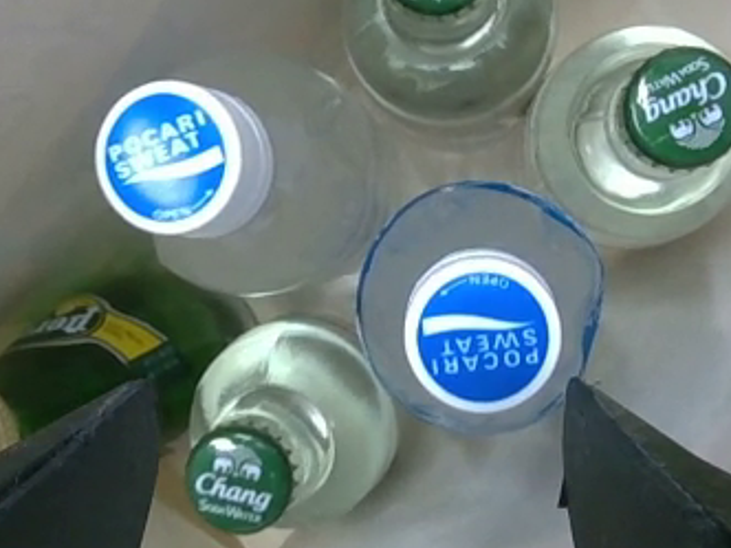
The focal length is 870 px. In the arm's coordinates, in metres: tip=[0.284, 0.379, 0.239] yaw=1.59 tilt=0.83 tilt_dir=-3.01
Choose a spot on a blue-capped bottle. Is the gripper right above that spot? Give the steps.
Blue-capped bottle: pixel (481, 298)
Going straight down, the gripper lands at: (387, 368)
Gap right in the picture ~ 0.020 m
Gap up in the picture ~ 0.018 m
Picture right, in the arm's axes = (cos(yaw), sin(yaw)) = (cos(1.59), sin(1.59)) = (-0.019, 1.000)
Picture up, in the arm's axes = (-sin(yaw), cos(yaw)) = (-1.000, -0.019)
Move = gap right * picture right + gap up * picture up = 0.020 * (-0.019, 1.000) + 0.018 * (-1.000, -0.019) = (-0.018, 0.020) m
Target = tip + move = (0.284, 0.379) + (-0.018, 0.020) = (0.266, 0.399) m
Distance to move = sqrt((-0.018)**2 + 0.020**2) = 0.027 m
Lined up (within 0.02 m)? 0.027 >= 0.02, so no
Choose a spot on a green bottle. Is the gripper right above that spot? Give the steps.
Green bottle: pixel (146, 326)
Going straight down, the gripper lands at: (387, 368)
Gap right in the picture ~ -0.088 m
Gap up in the picture ~ 0.002 m
Picture right, in the arm's axes = (cos(yaw), sin(yaw)) = (cos(1.59), sin(1.59)) = (-0.019, 1.000)
Picture up, in the arm's axes = (-sin(yaw), cos(yaw)) = (-1.000, -0.019)
Move = gap right * picture right + gap up * picture up = -0.088 * (-0.019, 1.000) + 0.002 * (-1.000, -0.019) = (0.000, -0.088) m
Target = tip + move = (0.284, 0.379) + (0.000, -0.088) = (0.284, 0.291) m
Distance to move = sqrt(0.000**2 + (-0.088)**2) = 0.088 m
Lined up (within 0.02 m)? 0.088 >= 0.02, so no
